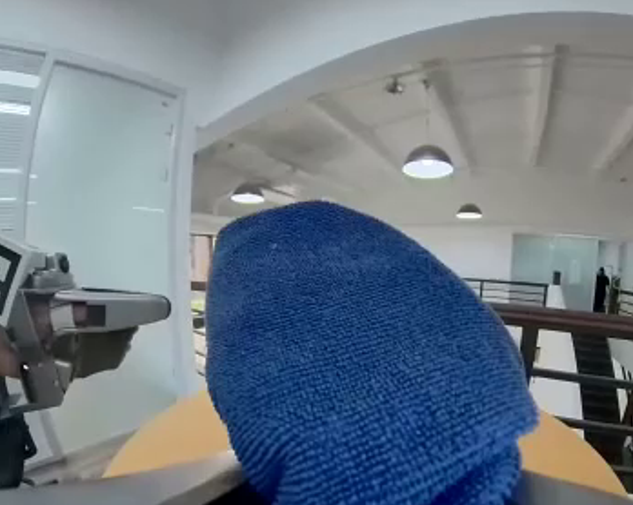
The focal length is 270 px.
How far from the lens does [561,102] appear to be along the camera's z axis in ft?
8.951

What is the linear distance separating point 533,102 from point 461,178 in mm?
2266

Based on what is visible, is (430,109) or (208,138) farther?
(430,109)

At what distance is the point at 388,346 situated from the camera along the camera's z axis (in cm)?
6.8

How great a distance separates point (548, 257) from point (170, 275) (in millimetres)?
6095

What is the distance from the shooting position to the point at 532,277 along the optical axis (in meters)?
4.526

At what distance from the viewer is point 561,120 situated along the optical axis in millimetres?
3046

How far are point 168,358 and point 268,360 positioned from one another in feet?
7.043

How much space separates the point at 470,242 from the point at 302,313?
19.852 feet

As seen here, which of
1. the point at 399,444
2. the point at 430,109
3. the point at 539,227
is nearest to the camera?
the point at 399,444

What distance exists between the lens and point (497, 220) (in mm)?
4842

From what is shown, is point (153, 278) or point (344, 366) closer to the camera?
point (344, 366)

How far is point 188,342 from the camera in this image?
1.911 metres

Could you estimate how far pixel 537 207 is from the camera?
440.6 cm

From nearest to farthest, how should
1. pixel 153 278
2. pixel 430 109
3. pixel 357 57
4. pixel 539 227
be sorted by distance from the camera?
pixel 357 57 < pixel 153 278 < pixel 430 109 < pixel 539 227

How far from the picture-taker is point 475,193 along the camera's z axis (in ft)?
16.578

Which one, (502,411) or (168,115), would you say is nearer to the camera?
(502,411)

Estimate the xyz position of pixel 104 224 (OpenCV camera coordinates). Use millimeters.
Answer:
(-1325, -221, 1551)

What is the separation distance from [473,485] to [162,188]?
7.133ft

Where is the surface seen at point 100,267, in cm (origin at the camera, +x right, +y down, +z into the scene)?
(-134.5, 4.6, 151.9)

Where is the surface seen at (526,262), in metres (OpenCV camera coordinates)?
(4.159, 0.050, 4.618)

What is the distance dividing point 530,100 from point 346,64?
11.217 ft

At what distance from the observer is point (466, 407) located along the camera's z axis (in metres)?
0.056
